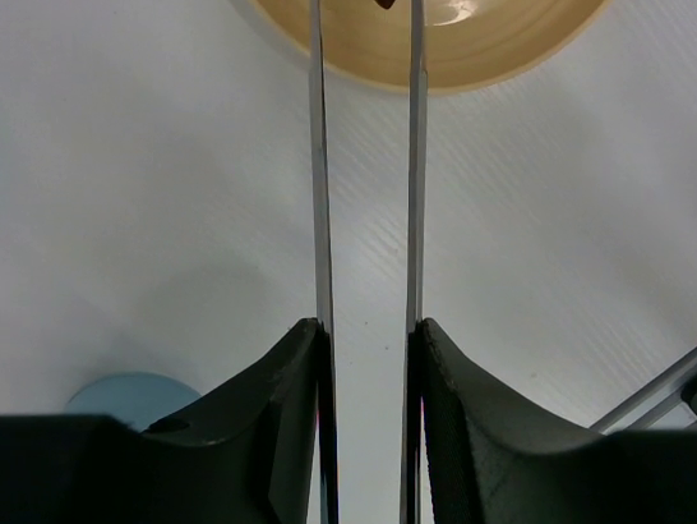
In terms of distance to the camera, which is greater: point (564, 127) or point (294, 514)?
Comparing how far point (564, 127) and point (294, 514) are from the camera, the farther is point (564, 127).

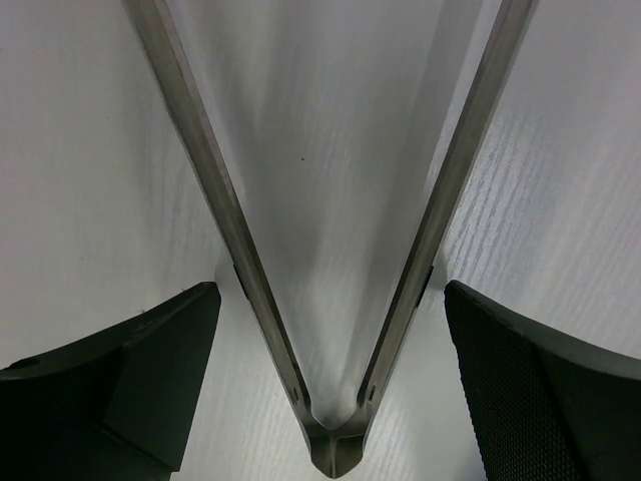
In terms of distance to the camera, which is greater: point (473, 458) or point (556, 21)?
Comparing how far point (473, 458) and point (556, 21) are from the camera, the farther is point (473, 458).

